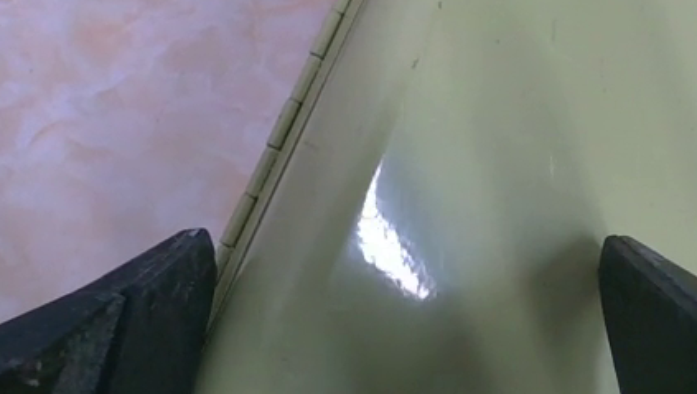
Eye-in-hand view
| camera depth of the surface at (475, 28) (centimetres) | 14 |
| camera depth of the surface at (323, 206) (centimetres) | 13 |
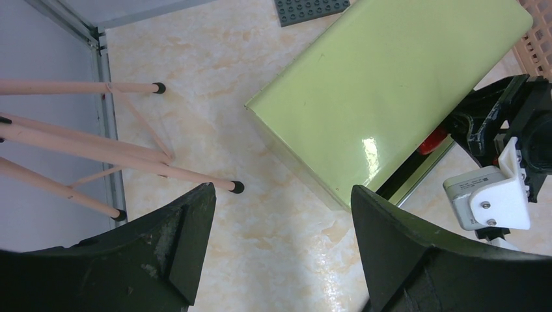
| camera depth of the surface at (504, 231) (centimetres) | 22 |
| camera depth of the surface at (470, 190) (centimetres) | 22 |
